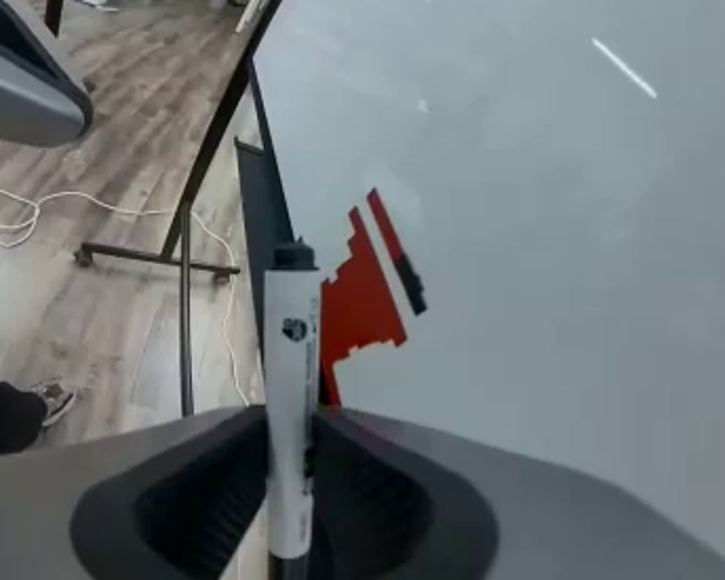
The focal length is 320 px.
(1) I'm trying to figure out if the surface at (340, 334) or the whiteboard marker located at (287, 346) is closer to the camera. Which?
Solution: the whiteboard marker located at (287, 346)
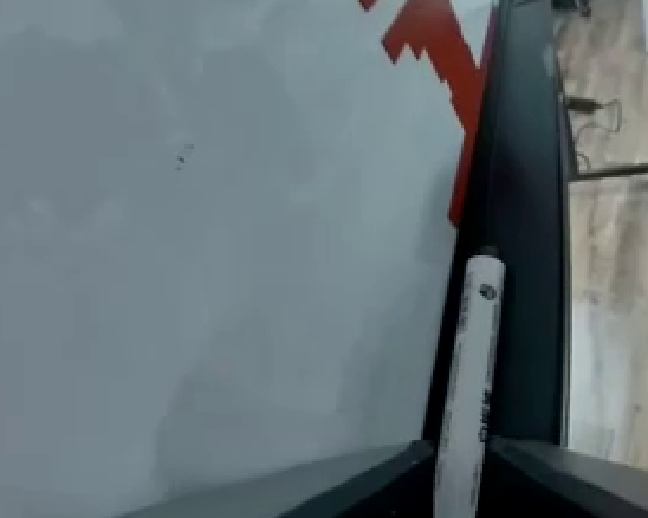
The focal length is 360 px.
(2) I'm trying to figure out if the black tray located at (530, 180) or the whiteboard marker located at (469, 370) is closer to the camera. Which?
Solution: the whiteboard marker
